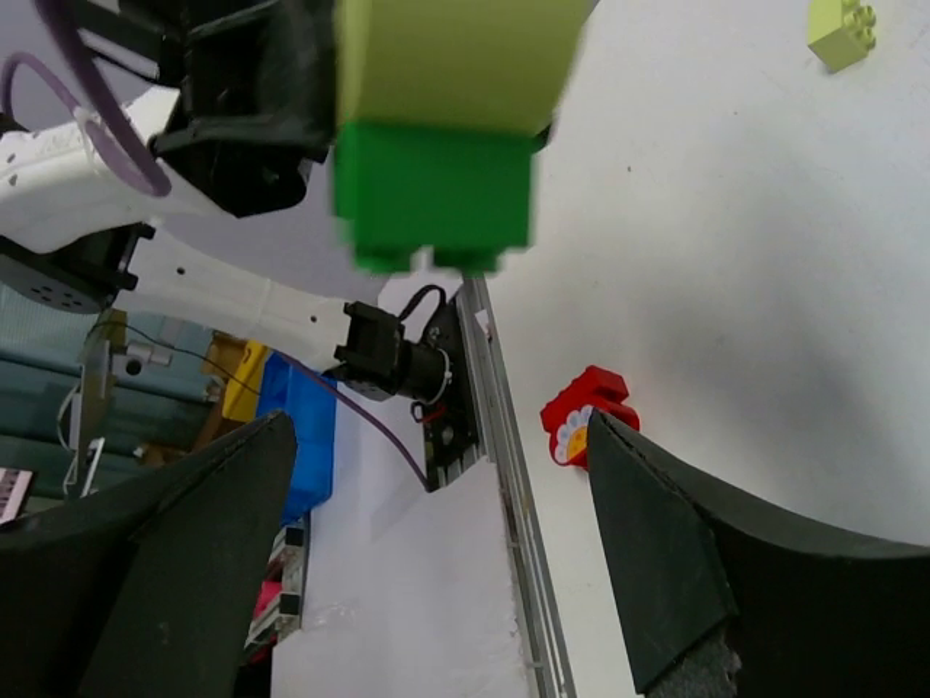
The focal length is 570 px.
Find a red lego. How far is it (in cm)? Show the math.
Pixel: (599, 388)
Edge pixels: (549, 446), (626, 388)
Apparent span = √((626 − 549)² + (446 − 388)²) = 96 px
True span ≈ 7.1 cm
Depth = focal length × true span ÷ apparent span = 570 × 7.1 ÷ 96 = 42.2 cm
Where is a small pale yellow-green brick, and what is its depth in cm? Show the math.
Pixel: (840, 37)
Edge pixels: (808, 35), (874, 35)
Apparent span = 874 − 808 = 66 px
True span ≈ 3.8 cm
Depth = focal length × true span ÷ apparent span = 570 × 3.8 ÷ 66 = 32.8 cm
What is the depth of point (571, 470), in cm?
45.0
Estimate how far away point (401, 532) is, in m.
0.656
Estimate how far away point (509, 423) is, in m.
0.543
